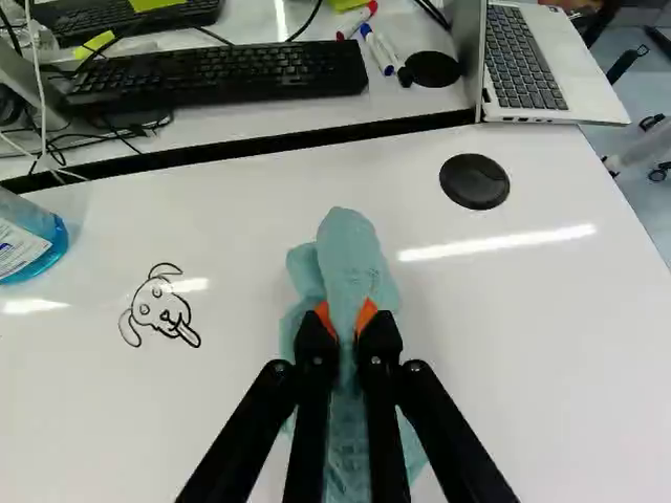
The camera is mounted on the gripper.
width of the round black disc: 9.3cm
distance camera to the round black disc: 32.8cm
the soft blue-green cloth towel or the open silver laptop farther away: the open silver laptop
